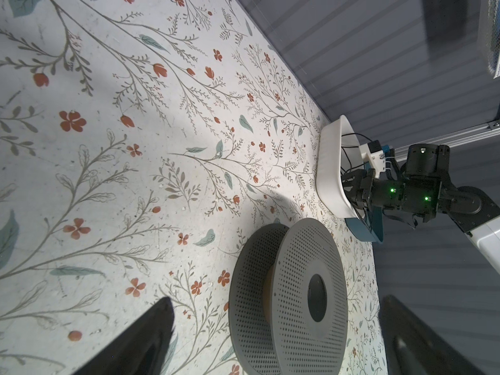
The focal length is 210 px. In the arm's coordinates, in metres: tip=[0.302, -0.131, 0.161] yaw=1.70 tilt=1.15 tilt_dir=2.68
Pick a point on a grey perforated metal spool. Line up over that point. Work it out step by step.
Grey perforated metal spool: at (250, 327)
Going straight down, the gripper lands at: (139, 298)
Offset right in the picture: about 0.134 m
Offset up in the picture: about -0.038 m
Picture right, in the arm's axes = (cos(yaw), sin(yaw)) = (cos(1.70), sin(1.70)) = (-0.129, 0.992)
Picture up, in the arm's axes = (-sin(yaw), cos(yaw)) = (-0.992, -0.129)
Move = offset right * picture right + offset up * picture up = 0.134 * (-0.129, 0.992) + (-0.038) * (-0.992, -0.129) = (0.020, 0.138) m
Goal = tip + move = (0.302, -0.131) + (0.020, 0.138) = (0.322, 0.007) m
Length of the move = sqrt(0.020^2 + 0.138^2) = 0.139 m
Lined up to begin with (within 0.02 m)? 0.139 >= 0.02, so no
